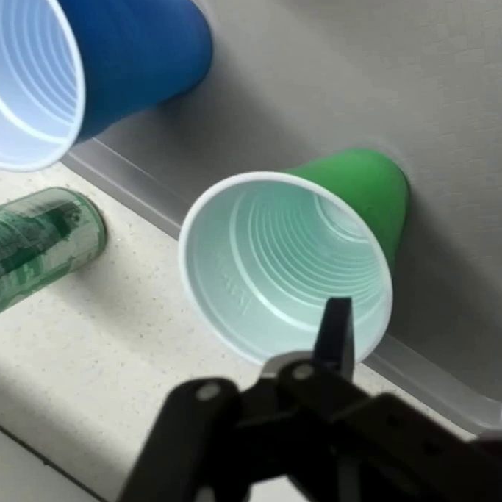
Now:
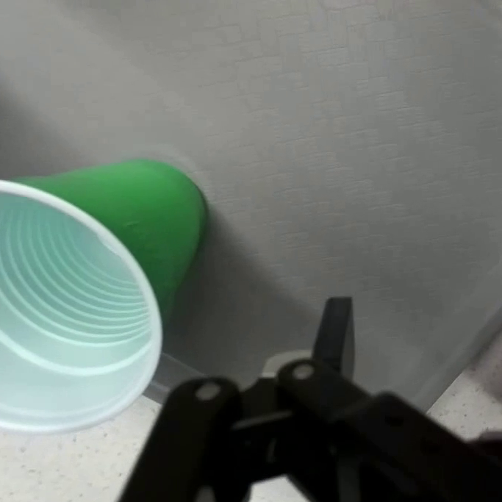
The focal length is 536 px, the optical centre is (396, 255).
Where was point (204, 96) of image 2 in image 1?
[413, 90]
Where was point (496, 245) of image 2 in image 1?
out of view
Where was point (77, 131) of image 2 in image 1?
[307, 126]
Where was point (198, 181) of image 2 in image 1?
[404, 167]
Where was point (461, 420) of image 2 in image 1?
out of view
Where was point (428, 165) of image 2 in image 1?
out of view
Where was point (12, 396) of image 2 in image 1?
[271, 344]
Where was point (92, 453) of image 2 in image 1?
hidden
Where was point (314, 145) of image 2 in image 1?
out of view
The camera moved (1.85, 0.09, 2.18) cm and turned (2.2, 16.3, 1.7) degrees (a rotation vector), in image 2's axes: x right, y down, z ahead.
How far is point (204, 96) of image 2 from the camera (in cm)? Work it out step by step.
Same point in image 1: (413, 90)
Lens distortion: small
With the camera's turn undone = (413, 90) rotated by (-2.2, -16.3, -1.7) degrees = (253, 109)
Disparity in x = 253 - 204 = 49 px
Pixels from centre = 253 - 396 = -143 px
Depth = (focal length * move right - pixels from centre * move ahead) / disparity = (536 * 1.85 - (-143) * 2.18) / 49 = (991.6 - (-311.74)) / 49 = 1303.34 / 49 = 26.6 cm
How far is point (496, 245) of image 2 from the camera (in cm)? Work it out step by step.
Same point in image 1: out of view, so can't triangulate
Depth ≈ 30.3 cm
